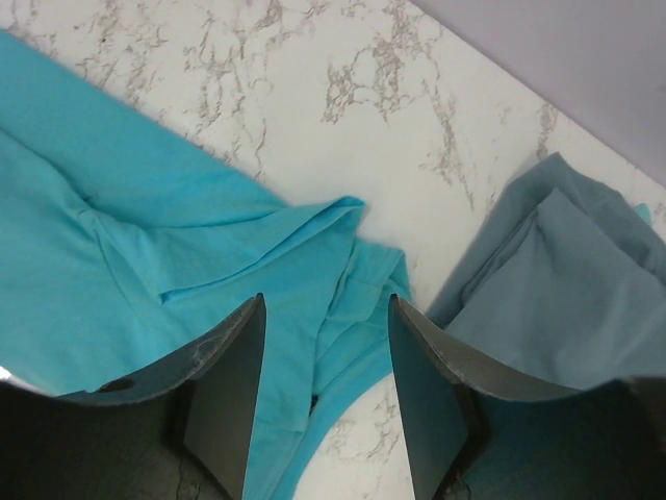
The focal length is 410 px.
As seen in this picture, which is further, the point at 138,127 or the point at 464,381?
the point at 138,127

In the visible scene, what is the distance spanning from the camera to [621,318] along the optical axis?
11.75 inches

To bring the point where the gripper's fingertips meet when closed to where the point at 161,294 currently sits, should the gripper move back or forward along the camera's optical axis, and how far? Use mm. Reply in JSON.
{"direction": "forward", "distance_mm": 105}

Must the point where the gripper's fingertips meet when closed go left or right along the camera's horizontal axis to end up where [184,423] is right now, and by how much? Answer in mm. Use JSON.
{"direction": "left", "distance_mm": 23}

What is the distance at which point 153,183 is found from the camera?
28.3 cm

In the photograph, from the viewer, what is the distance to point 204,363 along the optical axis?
8.7 cm

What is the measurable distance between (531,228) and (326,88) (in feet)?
0.66

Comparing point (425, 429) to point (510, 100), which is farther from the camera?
point (510, 100)

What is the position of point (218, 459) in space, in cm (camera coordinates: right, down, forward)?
(-2.4, 4.5, 8.7)

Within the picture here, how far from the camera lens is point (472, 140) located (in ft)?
1.16

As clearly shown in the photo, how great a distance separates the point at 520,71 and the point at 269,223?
0.27m

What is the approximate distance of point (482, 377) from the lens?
0.08 m

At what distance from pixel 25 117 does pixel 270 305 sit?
0.21 metres

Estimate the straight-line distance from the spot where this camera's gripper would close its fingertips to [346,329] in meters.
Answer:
0.16

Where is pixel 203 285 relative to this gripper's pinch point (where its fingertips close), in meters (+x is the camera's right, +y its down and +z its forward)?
(-0.080, 0.002, 0.111)

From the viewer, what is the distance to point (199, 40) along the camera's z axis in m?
0.31

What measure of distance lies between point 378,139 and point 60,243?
24.2 centimetres

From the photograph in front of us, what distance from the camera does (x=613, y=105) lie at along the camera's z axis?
34.8cm

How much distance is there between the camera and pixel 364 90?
334 mm

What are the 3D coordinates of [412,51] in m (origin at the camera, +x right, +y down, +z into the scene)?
(0.070, -0.171, 0.347)

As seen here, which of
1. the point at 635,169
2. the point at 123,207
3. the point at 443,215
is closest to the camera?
the point at 123,207

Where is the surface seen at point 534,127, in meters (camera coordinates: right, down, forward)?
(0.186, -0.113, 0.369)

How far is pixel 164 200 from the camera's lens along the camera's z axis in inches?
11.13

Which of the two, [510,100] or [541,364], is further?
[510,100]

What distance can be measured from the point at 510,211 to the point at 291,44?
227 millimetres

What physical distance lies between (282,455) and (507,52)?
0.38 metres

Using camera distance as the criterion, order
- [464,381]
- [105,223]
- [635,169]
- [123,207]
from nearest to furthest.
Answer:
1. [464,381]
2. [105,223]
3. [123,207]
4. [635,169]
